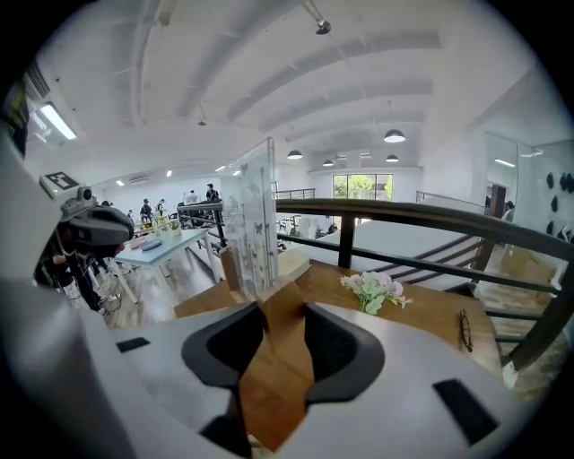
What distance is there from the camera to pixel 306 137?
471.6cm

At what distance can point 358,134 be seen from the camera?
163.75 inches

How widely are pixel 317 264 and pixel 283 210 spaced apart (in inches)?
13.96

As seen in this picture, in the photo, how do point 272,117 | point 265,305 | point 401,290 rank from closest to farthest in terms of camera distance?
1. point 265,305
2. point 401,290
3. point 272,117

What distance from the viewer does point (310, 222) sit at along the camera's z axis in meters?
8.13

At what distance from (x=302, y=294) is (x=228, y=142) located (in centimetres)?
516.6

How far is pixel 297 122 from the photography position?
3.83 m

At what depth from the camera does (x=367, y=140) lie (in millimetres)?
4289

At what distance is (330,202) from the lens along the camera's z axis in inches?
22.75

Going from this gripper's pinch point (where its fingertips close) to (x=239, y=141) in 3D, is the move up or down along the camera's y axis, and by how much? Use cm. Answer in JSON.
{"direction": "up", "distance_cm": 331.9}

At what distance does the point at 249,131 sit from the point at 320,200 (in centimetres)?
520.6

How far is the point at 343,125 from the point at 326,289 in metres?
5.55

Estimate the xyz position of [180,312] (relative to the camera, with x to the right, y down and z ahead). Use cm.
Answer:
(-38.0, 27.6, 36.7)

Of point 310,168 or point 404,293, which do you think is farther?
point 310,168

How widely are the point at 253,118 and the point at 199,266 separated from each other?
4.57 m

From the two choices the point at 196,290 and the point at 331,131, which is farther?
the point at 331,131

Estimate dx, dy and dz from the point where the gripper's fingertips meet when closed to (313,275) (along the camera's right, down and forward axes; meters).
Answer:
(0.112, 0.116, 0.433)

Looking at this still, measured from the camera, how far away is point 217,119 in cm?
318.3

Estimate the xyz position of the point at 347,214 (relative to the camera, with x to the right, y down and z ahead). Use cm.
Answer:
(25.3, -8.5, 54.7)

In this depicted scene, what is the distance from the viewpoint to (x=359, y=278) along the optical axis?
41.2cm

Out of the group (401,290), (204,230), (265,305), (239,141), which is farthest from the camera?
(239,141)

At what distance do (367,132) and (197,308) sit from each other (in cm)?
625.7

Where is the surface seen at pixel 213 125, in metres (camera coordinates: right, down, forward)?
(-2.303, -3.389, 3.247)

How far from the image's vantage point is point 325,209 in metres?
0.60

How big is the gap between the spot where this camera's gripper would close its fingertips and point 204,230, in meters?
1.56

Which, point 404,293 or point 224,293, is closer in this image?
point 404,293

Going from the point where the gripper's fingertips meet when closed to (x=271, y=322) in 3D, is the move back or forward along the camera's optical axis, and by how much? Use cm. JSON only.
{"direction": "back", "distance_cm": 2.4}
